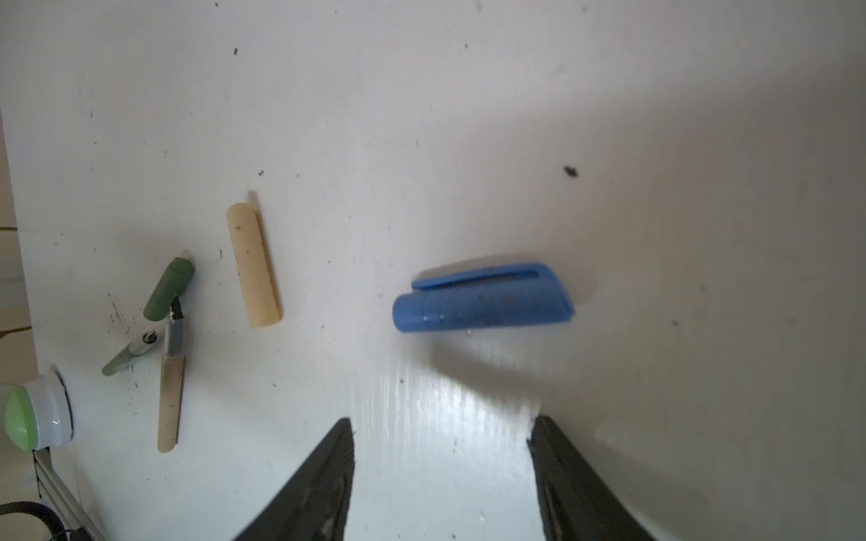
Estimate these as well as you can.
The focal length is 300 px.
What's the camera depth reading for the tan pen @ column 172, row 355? Give it in mm. No need to be exact. Answer in JSON.

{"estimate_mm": 200}

Which is closest to the camera between the blue cap @ column 509, row 295 and the green cap @ column 176, row 278? Answer in JSON.

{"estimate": "blue cap"}

The blue cap @ column 509, row 295: how long? Give it in mm. No need to be exact. Answer in JSON.

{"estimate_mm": 56}

Taking depth into account, what's the distance between the tan pen @ column 172, row 355 and the blue cap @ column 509, row 295? Give it in mm. No need to be exact. Answer in JSON.

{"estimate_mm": 233}

